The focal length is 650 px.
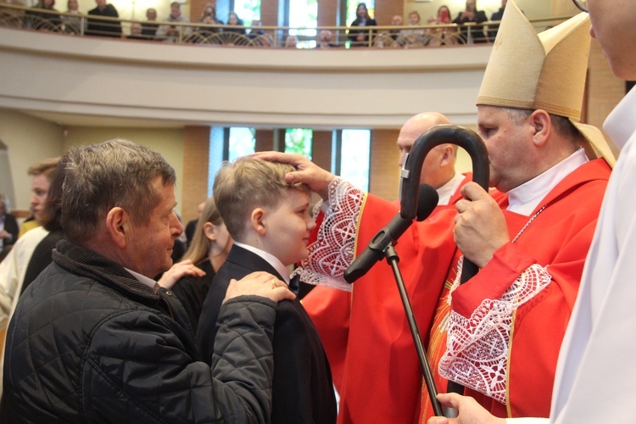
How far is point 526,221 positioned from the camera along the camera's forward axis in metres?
2.11

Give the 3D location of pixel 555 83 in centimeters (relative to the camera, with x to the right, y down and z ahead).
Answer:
(77, -42, 212)

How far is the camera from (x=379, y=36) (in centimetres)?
1314

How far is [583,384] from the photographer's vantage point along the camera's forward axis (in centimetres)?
80

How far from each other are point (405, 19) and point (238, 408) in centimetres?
1524

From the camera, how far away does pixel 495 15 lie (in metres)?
12.8

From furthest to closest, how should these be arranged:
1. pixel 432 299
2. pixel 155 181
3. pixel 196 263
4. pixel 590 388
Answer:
1. pixel 196 263
2. pixel 432 299
3. pixel 155 181
4. pixel 590 388

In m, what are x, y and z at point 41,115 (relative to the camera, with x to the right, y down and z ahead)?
(-6.17, -2.15, 14.58)

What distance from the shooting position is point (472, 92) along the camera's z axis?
1185 cm

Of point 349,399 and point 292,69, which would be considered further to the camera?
point 292,69

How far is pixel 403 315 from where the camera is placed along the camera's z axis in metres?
2.22

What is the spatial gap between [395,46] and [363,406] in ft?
37.1

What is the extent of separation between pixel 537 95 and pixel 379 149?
40.3ft

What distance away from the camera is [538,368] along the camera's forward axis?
153 cm

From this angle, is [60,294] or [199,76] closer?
[60,294]

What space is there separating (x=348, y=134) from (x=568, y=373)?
14.6 meters

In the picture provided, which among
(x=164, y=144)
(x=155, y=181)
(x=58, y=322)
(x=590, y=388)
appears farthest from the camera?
(x=164, y=144)

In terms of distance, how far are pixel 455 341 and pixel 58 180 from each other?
1.53 m

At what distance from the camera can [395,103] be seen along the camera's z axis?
40.9 ft

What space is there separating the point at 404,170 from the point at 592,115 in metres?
7.64

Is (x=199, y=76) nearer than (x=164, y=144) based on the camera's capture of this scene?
Yes

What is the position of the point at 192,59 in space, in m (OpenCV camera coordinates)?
(-2.51, -3.03, 12.98)

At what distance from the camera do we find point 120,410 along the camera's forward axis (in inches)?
52.1
